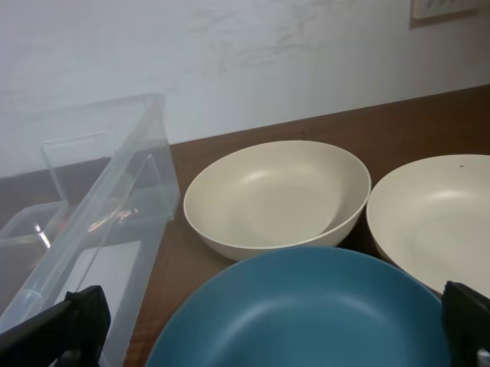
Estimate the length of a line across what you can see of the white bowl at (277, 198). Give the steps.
Actual size ≈ 19.7 cm
Edges: (185, 211), (370, 184)
Apparent size = √((370 − 185)² + (211 − 184)²) = 187 px
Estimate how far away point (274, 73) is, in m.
0.575
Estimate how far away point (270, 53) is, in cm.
55.7
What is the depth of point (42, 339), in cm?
7.1
